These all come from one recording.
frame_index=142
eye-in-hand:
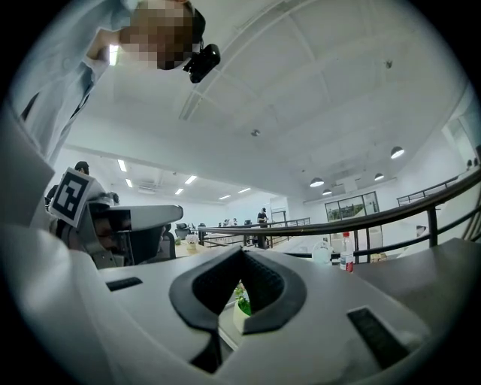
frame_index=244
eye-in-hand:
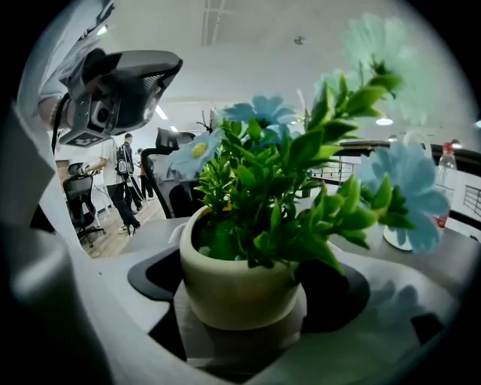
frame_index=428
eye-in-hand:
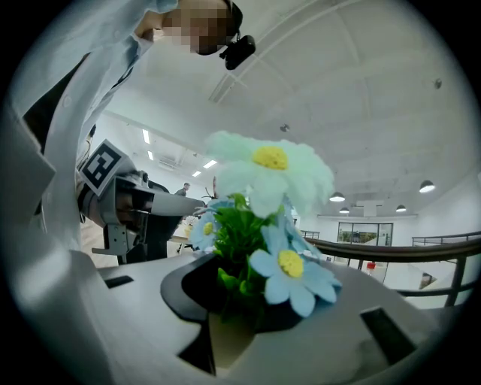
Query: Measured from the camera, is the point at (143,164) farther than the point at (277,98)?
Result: Yep
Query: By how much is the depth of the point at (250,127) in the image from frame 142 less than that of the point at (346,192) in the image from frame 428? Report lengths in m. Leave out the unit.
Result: 1.91
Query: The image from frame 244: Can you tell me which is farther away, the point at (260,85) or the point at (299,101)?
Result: point at (299,101)
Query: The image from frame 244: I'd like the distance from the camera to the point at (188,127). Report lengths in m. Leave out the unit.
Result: 5.67
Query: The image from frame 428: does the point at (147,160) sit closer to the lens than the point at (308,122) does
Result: Nope
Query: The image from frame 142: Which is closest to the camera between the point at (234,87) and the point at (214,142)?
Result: point at (234,87)
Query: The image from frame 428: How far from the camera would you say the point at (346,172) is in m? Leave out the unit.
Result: 3.44
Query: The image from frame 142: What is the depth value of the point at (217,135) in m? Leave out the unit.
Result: 2.80
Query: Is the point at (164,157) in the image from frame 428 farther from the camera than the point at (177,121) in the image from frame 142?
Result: Yep
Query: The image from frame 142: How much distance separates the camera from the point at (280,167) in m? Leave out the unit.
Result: 4.63
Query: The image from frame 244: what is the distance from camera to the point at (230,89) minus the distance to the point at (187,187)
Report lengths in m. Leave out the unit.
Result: 0.96
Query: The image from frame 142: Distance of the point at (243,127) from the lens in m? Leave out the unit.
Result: 2.87
